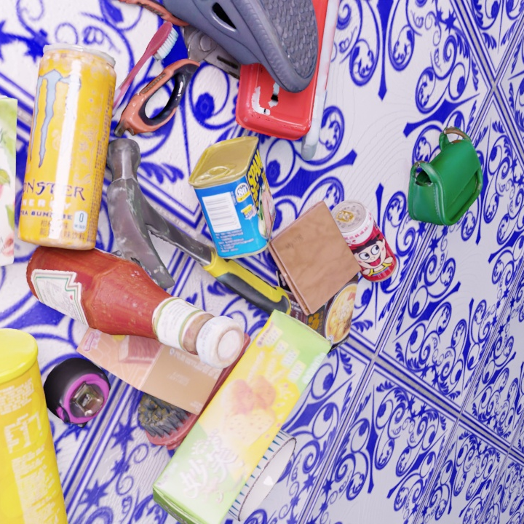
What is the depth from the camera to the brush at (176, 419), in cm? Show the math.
Opposite edges: (246, 333), (167, 448)
Real size across the line of sight: about 14.6 cm
Size in the image = sqrt((246 - 167)^2 + (448 - 333)^2) = 140 px
Focal length: about 670 px
Distance = focal length * real size / size in the image = 670 * 14.6 / 140 = 69.9 cm
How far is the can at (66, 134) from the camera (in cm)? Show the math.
Opposite edges: (80, 45), (54, 246)
Real size across the line of sight: about 15.2 cm
Size in the image = sqrt((80 - 54)^2 + (246 - 45)^2) = 203 px
Distance = focal length * real size / size in the image = 670 * 15.2 / 203 = 50.2 cm
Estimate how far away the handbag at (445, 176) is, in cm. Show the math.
Opposite edges: (447, 127), (447, 225)
Real size across the line of sight: about 14.8 cm
Size in the image = 225 - 127 = 98 px
Distance = focal length * real size / size in the image = 670 * 14.8 / 98 = 101.2 cm
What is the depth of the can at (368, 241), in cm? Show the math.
Opposite edges: (344, 200), (384, 280)
Real size across the line of sight: about 11.8 cm
Size in the image = sqrt((384 - 344)^2 + (280 - 200)^2) = 89 px
Distance = focal length * real size / size in the image = 670 * 11.8 / 89 = 88.8 cm
